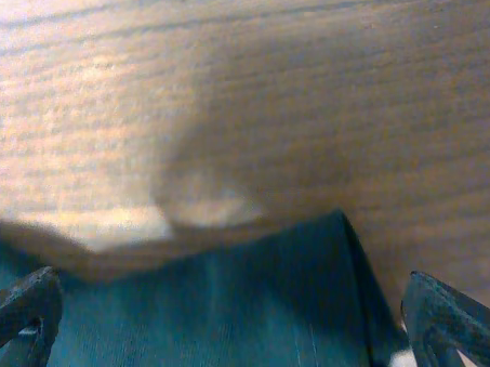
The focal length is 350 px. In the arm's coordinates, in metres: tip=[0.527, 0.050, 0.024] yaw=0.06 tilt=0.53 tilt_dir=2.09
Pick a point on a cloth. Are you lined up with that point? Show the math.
Cloth: pixel (267, 302)
Spot straight below the gripper: (242, 285)
Offset right in the image: about 0.009 m
Offset up in the image: about -0.004 m
Image right, in the arm's axes = (cos(yaw), sin(yaw)) = (cos(0.06), sin(0.06)) = (0.998, 0.060)
Image up, in the arm's axes = (-sin(yaw), cos(yaw)) = (-0.060, 0.998)
Move = offset right * image right + offset up * image up = 0.009 * (0.998, 0.060) + (-0.004) * (-0.060, 0.998) = (0.009, -0.003) m
New position = tip + move = (0.527, 0.050) + (0.009, -0.003) = (0.536, 0.047) m
Distance to move = sqrt(0.009^2 + (-0.003)^2) = 0.009 m
Lined up (within 0.02 m)? 0.009 < 0.02, so yes
